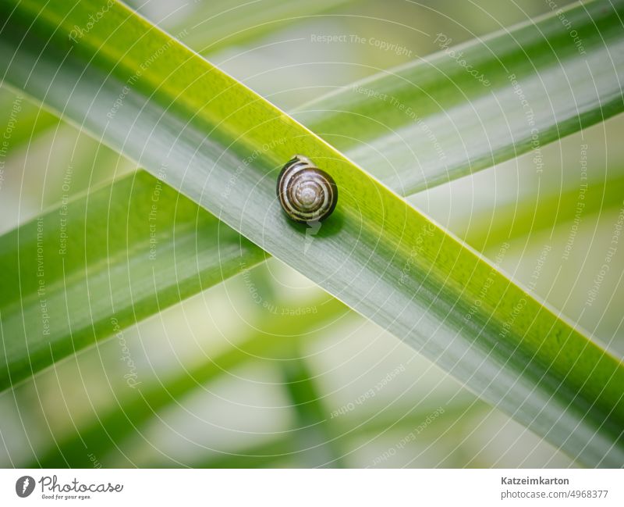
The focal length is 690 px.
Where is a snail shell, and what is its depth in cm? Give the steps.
Location: (306, 191)
Edge pixels: (288, 161), (324, 219)
Size in pixels = √((324 - 288)² + (219 - 161)²) = 68 px
Real size ≈ 2.0 cm
Depth = focal length · real size / size in pixels = 690 · 2.0 / 68 = 20.3 cm
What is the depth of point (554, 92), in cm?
23.9
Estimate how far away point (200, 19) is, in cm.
26.2
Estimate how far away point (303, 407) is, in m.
0.268
